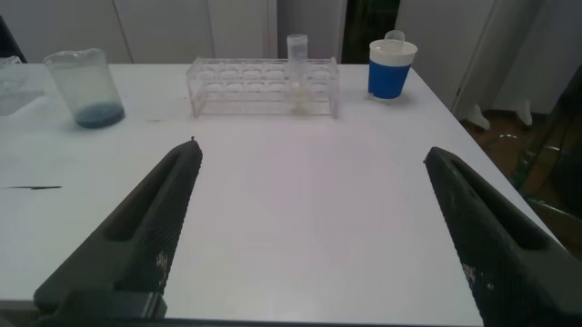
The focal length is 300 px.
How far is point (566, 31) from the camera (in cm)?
150.5
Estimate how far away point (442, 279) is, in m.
0.267
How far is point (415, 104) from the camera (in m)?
0.522
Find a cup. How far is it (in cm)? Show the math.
Position in the image: (393, 51)
Edges: (374, 97), (399, 31)
Apparent span = √((399 - 374)² + (97 - 31)²) = 71 px
True span ≈ 11.7 cm
Depth = focal length × true span / apparent span = 300 × 11.7 / 71 = 49.4 cm
